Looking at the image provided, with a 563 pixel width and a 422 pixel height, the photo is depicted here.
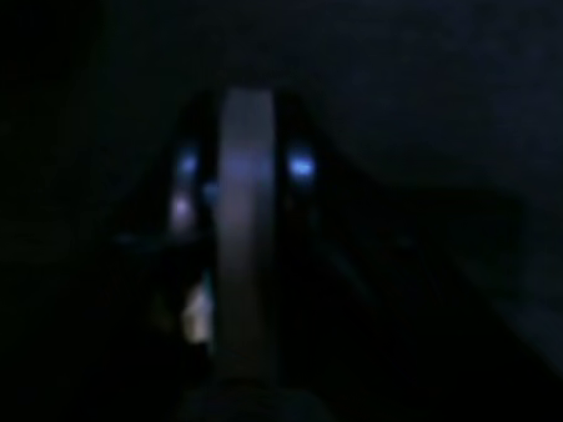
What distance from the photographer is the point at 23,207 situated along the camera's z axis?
0.531 ft

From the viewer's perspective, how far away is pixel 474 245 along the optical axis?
136mm

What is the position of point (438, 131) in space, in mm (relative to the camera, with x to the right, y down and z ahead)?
(30, -15, 132)

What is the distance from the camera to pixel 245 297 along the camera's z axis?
94mm

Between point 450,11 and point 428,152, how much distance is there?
26mm

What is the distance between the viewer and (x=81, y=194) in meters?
0.16

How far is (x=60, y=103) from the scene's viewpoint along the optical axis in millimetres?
153

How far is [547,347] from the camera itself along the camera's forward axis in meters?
0.14

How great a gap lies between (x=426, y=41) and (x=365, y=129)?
2.0cm

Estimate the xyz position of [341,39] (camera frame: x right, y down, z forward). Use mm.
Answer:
(11, -33, 132)

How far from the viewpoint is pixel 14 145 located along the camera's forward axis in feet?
0.52

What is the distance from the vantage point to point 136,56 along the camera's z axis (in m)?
0.14

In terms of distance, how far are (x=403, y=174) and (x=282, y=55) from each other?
0.03 metres

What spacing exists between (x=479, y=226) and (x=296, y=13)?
0.06 meters

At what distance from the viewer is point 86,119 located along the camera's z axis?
0.498 feet

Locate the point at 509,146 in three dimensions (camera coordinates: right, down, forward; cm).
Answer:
(4.3, -1.2, 12.9)
